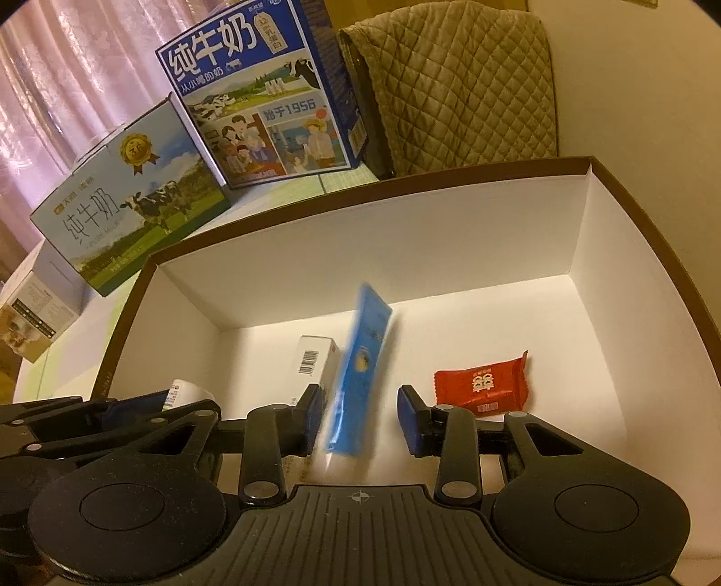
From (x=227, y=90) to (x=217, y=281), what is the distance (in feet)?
0.956

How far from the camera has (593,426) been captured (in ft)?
0.602

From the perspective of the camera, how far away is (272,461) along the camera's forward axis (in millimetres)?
68

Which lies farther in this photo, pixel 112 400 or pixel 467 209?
pixel 467 209

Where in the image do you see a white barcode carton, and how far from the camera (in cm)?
[315,355], 23.3 cm

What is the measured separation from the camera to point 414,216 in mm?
213

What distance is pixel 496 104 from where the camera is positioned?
508 mm

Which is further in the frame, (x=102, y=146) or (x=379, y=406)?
(x=102, y=146)

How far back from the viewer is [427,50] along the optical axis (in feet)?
1.367

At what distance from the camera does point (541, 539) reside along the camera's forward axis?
0.041 meters

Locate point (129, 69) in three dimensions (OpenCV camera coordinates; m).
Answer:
(-0.883, -0.928, 0.805)

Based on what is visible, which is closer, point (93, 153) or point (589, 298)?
point (589, 298)

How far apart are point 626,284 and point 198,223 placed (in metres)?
0.524

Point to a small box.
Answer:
(32,310)

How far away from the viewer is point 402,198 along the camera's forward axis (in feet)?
0.664

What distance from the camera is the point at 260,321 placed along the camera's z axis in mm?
309

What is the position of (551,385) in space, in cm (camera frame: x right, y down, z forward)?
(13.8, 5.3, 21.1)

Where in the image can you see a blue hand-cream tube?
(360, 374)

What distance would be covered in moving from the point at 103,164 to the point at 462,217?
0.447 meters

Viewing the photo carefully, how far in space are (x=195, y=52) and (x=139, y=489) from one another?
48.3 centimetres

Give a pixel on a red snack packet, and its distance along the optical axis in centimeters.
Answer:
[480, 383], 20.2 centimeters
